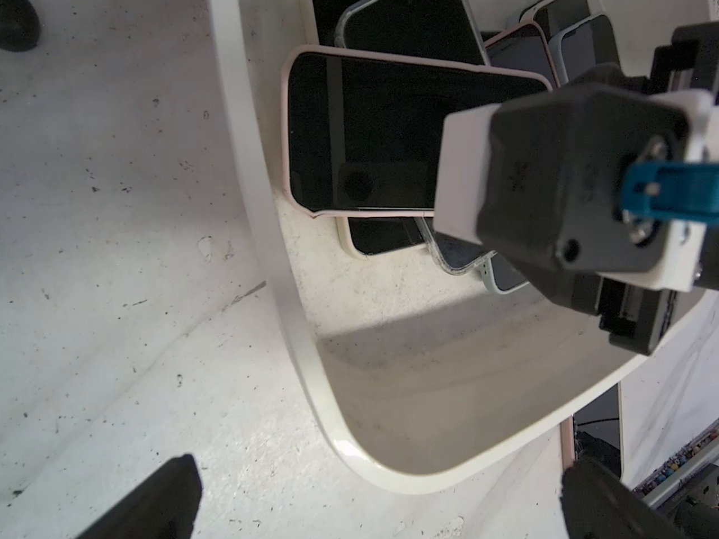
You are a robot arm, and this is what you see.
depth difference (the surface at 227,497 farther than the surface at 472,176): 96 mm
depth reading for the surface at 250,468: 209 mm
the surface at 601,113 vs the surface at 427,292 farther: the surface at 427,292
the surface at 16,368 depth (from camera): 167 mm
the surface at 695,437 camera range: 467 mm
